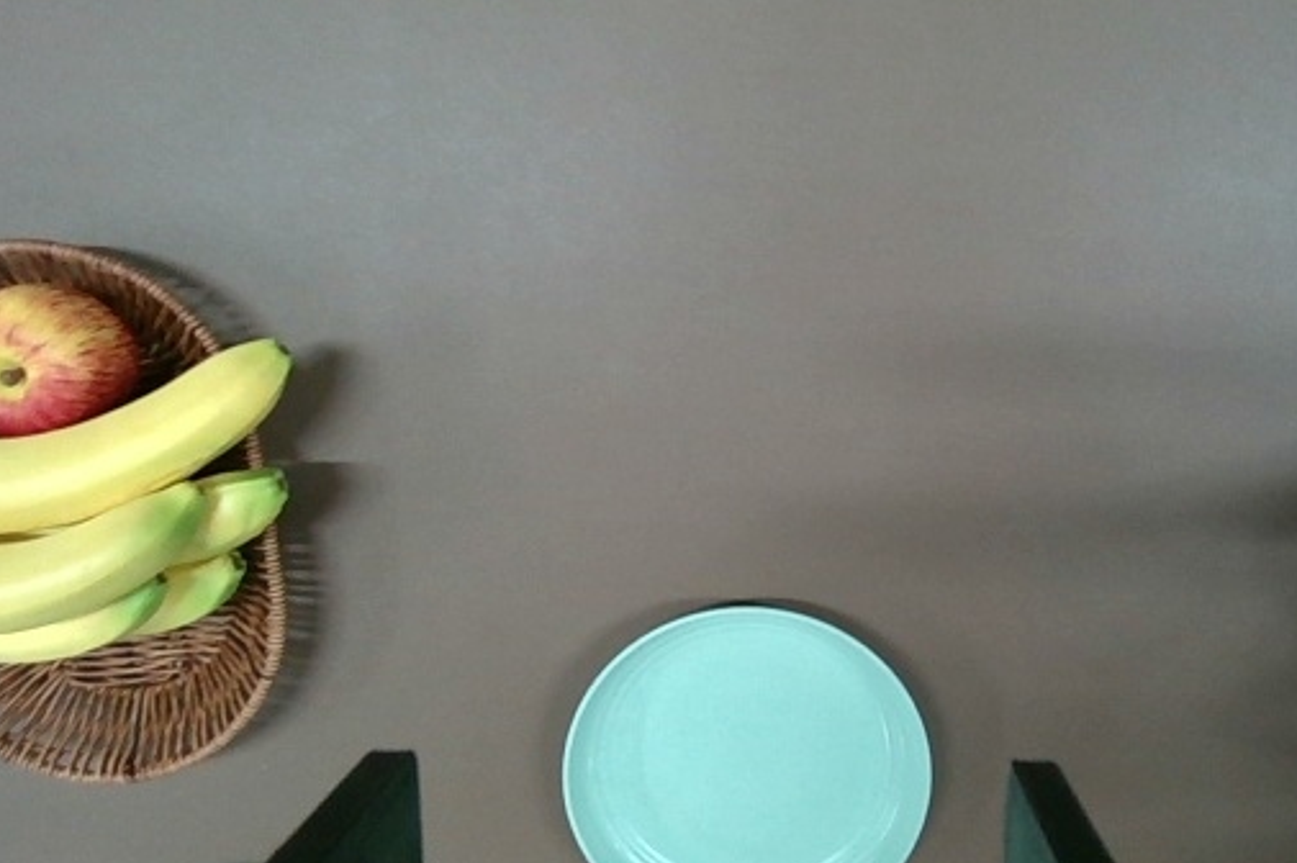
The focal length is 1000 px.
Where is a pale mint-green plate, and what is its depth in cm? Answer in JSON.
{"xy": [746, 751], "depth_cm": 55.7}
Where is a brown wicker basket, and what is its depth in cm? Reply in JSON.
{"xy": [139, 710], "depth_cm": 53.6}
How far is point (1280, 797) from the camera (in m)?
0.57
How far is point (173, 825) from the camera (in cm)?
56.2
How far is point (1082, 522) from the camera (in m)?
0.54
